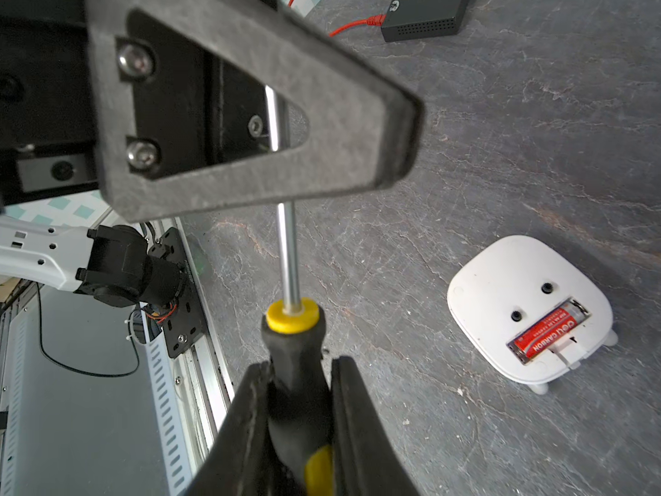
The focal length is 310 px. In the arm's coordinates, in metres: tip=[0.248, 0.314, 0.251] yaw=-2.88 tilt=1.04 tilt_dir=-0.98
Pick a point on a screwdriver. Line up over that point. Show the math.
Screwdriver: at (291, 316)
Where the gripper would land: (427, 391)
Offset right in the image ≈ 0.008 m, after correcting for the viewing angle (in raw pixels, the point is left of the landing spot)
Offset up in the image ≈ 0.015 m
Image right, in the arm's axes = (cos(yaw), sin(yaw)) = (cos(-2.88), sin(-2.88)) = (-0.966, -0.259)
Image up, in the arm's axes = (-sin(yaw), cos(yaw)) = (0.259, -0.966)
Move = offset right · image right + offset up · image up = 0.008 · (-0.966, -0.259) + 0.015 · (0.259, -0.966) = (-0.004, -0.017) m
Target = tip + move = (0.248, 0.314) + (-0.004, -0.017) = (0.244, 0.297) m
Distance to move = √((-0.004)² + (-0.017)²) = 0.017 m
Lined up already (within 0.02 m)? 0.017 < 0.02, so yes
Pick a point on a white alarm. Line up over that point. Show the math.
White alarm: at (529, 311)
Where the gripper would land: (427, 391)
Offset right in the image ≈ 0.087 m
Offset up in the image ≈ 0.050 m
Image right, in the arm's axes = (cos(yaw), sin(yaw)) = (cos(-2.88), sin(-2.88)) = (-0.966, -0.259)
Image up, in the arm's axes = (-sin(yaw), cos(yaw)) = (0.259, -0.966)
Move = offset right · image right + offset up · image up = 0.087 · (-0.966, -0.259) + 0.050 · (0.259, -0.966) = (-0.071, -0.071) m
Target = tip + move = (0.248, 0.314) + (-0.071, -0.071) = (0.177, 0.243) m
Distance to move = √((-0.071)² + (-0.071)²) = 0.100 m
Lined up already (within 0.02 m)? 0.100 ≥ 0.02, so no
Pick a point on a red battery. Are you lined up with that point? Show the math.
Red battery: at (548, 333)
Where the gripper would land: (427, 391)
Offset right in the image ≈ 0.095 m
Offset up in the image ≈ 0.036 m
Image right, in the arm's axes = (cos(yaw), sin(yaw)) = (cos(-2.88), sin(-2.88)) = (-0.966, -0.259)
Image up, in the arm's axes = (-sin(yaw), cos(yaw)) = (0.259, -0.966)
Move = offset right · image right + offset up · image up = 0.095 · (-0.966, -0.259) + 0.036 · (0.259, -0.966) = (-0.082, -0.059) m
Target = tip + move = (0.248, 0.314) + (-0.082, -0.059) = (0.166, 0.255) m
Distance to move = √((-0.082)² + (-0.059)²) = 0.101 m
Lined up (within 0.02 m)? 0.101 ≥ 0.02, so no
